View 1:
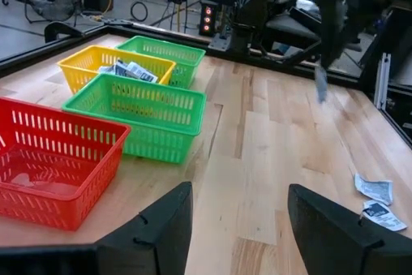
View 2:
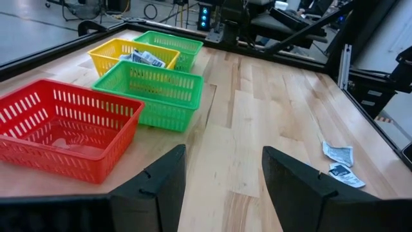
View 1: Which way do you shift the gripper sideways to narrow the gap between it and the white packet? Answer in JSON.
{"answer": "right"}
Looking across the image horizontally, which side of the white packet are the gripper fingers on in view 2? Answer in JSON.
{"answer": "left"}
